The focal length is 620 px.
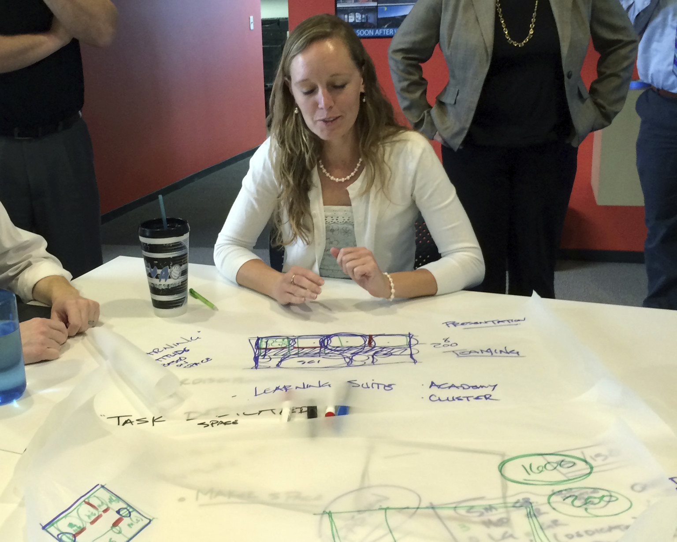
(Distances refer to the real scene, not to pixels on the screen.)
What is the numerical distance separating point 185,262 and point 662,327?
812 millimetres

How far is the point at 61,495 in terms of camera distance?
2.14 ft

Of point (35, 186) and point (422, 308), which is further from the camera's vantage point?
point (35, 186)

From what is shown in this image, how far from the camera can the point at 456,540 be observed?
0.59 metres

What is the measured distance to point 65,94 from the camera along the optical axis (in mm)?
1876

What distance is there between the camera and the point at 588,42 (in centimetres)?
178

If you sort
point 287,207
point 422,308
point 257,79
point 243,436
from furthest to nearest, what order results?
1. point 257,79
2. point 287,207
3. point 422,308
4. point 243,436

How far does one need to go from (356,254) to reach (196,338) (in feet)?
1.05

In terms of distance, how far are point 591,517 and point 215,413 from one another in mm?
458

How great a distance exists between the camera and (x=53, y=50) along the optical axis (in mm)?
1785

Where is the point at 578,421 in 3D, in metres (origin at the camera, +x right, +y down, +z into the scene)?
(0.30, 0.19, 0.77)

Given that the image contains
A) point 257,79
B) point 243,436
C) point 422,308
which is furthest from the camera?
point 257,79

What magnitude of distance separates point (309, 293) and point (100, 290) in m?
0.44

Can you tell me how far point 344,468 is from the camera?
691 mm

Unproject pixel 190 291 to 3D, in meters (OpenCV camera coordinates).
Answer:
(-0.29, 0.04, 1.21)

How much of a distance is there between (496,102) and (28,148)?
4.54 feet

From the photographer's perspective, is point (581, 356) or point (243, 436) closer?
point (243, 436)

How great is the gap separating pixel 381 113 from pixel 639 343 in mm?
783

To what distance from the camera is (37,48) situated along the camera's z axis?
5.74 ft

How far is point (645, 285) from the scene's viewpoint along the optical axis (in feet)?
9.92

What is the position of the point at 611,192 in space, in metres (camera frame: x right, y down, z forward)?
(1.25, -0.36, 2.87)

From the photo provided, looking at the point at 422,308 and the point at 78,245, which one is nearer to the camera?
the point at 422,308

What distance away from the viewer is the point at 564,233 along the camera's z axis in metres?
3.31
